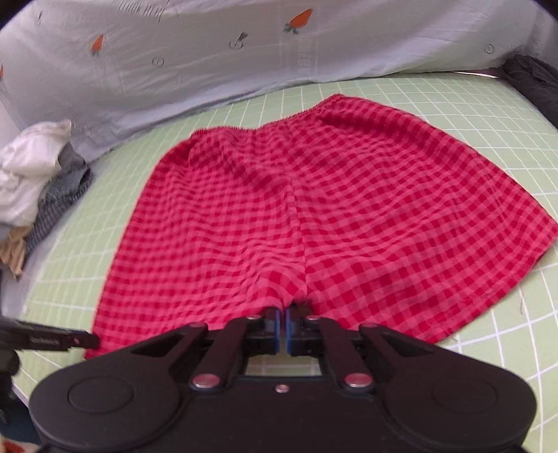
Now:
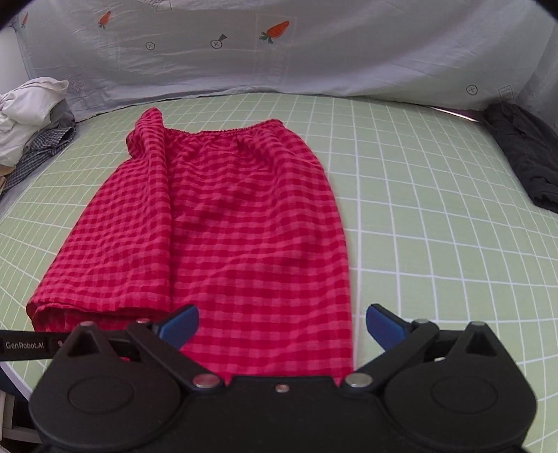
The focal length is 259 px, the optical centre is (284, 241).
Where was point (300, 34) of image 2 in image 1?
[326, 20]
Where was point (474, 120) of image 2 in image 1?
[496, 77]
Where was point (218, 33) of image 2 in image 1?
[236, 33]
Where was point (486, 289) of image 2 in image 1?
out of view
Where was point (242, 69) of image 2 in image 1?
[270, 66]
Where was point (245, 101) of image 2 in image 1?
[286, 97]
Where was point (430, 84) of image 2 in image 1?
[455, 51]
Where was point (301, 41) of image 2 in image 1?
[328, 27]
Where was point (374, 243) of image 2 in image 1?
hidden
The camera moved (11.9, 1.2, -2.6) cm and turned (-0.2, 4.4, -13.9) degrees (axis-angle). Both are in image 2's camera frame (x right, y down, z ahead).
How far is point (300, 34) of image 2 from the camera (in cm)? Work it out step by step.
Match in image 1: (326, 20)
Lens distortion: too large to triangulate
Depth by eye ≈ 38.8 cm
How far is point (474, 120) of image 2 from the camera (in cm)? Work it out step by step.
Match in image 1: (496, 77)
Lens distortion: too large to triangulate
Depth by eye ≈ 44.2 cm
